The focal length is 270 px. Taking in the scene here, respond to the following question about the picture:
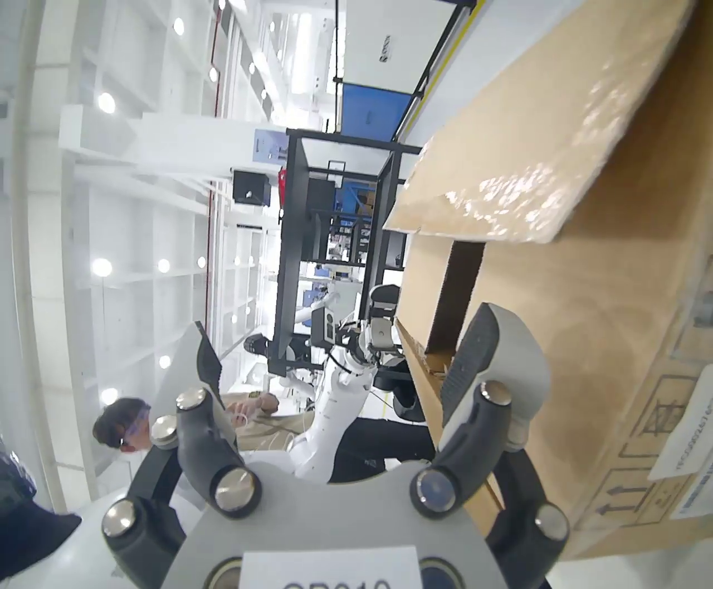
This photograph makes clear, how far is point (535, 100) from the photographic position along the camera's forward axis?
0.117m

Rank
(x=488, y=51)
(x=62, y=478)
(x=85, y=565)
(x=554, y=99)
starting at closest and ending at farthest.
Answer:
1. (x=554, y=99)
2. (x=85, y=565)
3. (x=488, y=51)
4. (x=62, y=478)

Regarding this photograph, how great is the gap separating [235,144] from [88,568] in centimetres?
456.4

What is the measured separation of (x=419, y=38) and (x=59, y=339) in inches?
212.53

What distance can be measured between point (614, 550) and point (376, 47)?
11.902ft

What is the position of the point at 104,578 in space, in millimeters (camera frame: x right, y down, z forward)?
(-280, 321, 274)

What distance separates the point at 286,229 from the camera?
87.9cm

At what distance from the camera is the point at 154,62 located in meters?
3.771

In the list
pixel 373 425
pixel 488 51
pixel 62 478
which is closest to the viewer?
pixel 373 425

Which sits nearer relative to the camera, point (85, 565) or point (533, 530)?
point (533, 530)

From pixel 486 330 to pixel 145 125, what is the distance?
5.260 meters

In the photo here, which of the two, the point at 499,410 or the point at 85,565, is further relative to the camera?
the point at 85,565

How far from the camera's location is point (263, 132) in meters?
3.806

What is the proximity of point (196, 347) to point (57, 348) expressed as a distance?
4.924m

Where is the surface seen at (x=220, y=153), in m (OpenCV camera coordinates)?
(-1.883, -2.106, 3.841)

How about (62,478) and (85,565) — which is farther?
(62,478)

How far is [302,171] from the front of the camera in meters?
0.968

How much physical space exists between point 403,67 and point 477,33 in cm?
105.7

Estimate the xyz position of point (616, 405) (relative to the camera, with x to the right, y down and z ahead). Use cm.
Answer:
(9.4, 3.7, 8.8)

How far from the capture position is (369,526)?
2.11 inches

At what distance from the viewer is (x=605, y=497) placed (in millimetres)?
96

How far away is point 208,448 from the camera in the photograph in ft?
0.217

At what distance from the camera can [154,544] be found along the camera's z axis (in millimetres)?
59
